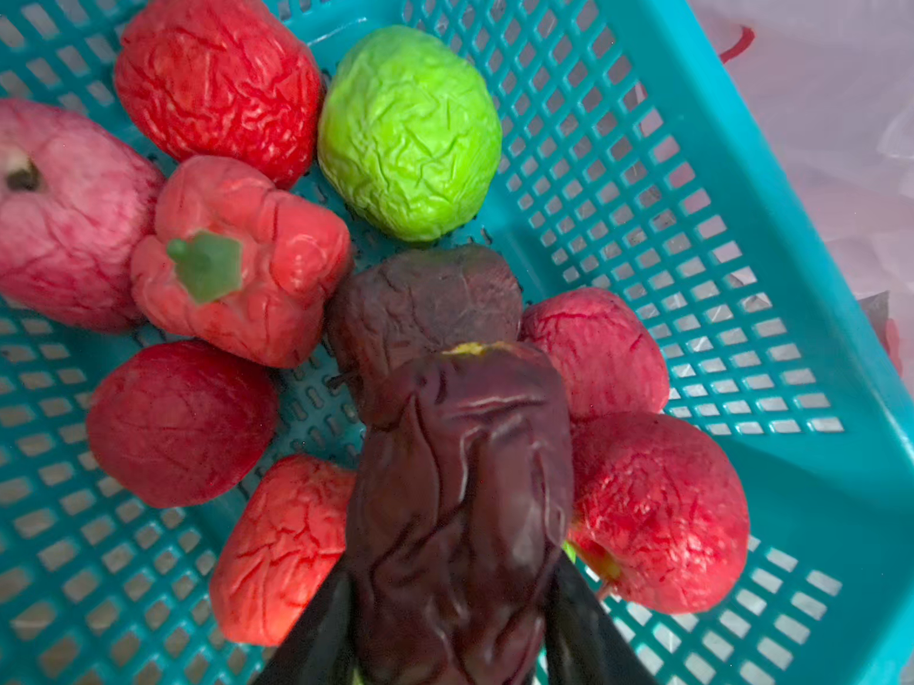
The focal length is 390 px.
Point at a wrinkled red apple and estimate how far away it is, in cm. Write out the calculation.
Position in the image: (30, 194)
Edge pixels: (2, 293), (89, 120)
Apparent size = sqrt((89 - 2)**2 + (293 - 120)**2) = 194 px
True size ~ 6.0 cm
Depth = focal length * true size / apparent size = 390 * 6.0 / 194 = 12.1 cm
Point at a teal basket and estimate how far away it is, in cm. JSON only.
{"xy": [641, 199], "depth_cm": 18.0}
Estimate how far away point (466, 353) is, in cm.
9.1
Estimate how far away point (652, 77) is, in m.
0.147
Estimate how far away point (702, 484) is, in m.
0.121
